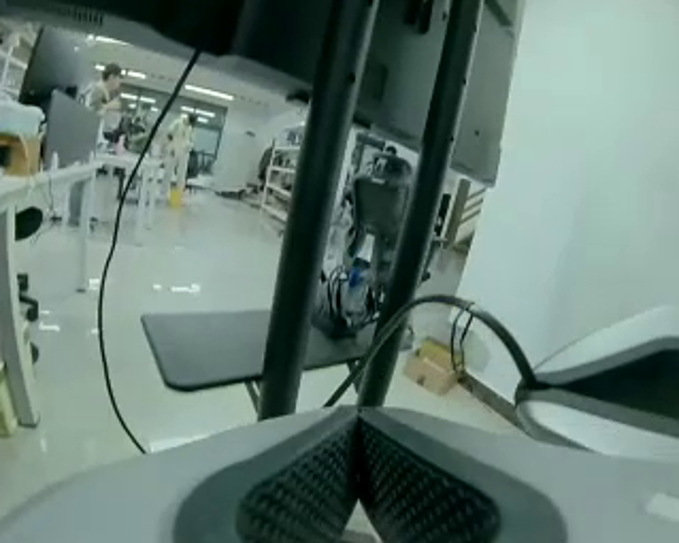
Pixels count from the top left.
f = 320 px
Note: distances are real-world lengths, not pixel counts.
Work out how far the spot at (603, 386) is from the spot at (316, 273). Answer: 28 centimeters
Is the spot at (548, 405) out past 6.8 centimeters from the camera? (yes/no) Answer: Yes
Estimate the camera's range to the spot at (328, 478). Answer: 9 centimeters
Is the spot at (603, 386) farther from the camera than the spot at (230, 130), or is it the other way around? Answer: The spot at (230, 130)
